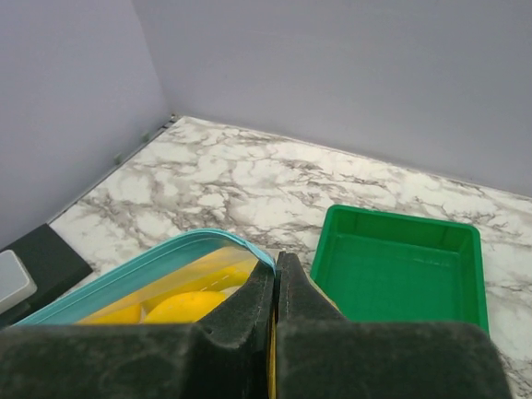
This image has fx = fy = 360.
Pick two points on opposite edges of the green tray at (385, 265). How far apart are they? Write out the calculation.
Real size ≈ 24.6 cm
Edges: (314, 260), (483, 274)
Apparent size = sqrt((483 - 314)^2 + (274 - 260)^2) = 170 px
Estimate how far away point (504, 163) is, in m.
0.698
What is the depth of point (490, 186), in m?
0.741
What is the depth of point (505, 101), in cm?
62.3
